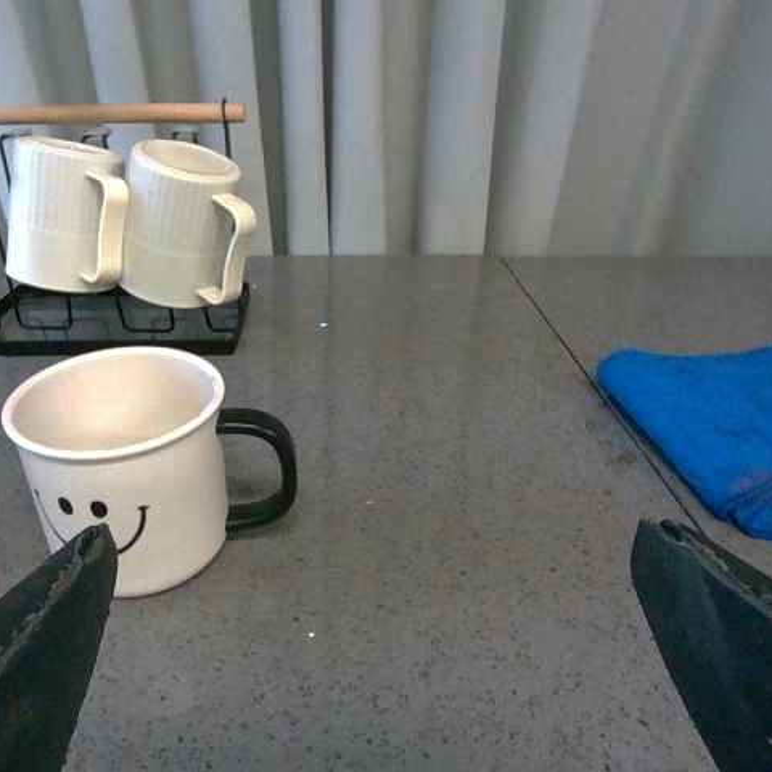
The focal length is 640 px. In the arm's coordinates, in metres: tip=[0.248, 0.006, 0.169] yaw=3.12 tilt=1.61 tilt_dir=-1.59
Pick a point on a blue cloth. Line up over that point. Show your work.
Blue cloth: at (729, 425)
Going straight down, the gripper lands: below the image
Error right in the image ≈ 0.238 m
Error up in the image ≈ 0.246 m
Image right, in the arm's axes = (cos(yaw), sin(yaw)) = (cos(3.12), sin(3.12)) = (-1.000, 0.022)
Image up, in the arm's axes = (-sin(yaw), cos(yaw)) = (-0.022, -1.000)
Move = error right * image right + error up * image up = 0.238 * (-1.000, 0.022) + 0.246 * (-0.022, -1.000) = (-0.243, -0.241) m
Target = tip + move = (0.248, 0.006) + (-0.243, -0.241) = (0.005, -0.235) m
Distance to move = sqrt((-0.243)^2 + (-0.241)^2) = 0.342 m
Lined up already (within 0.02 m)? 0.342 >= 0.02, so no
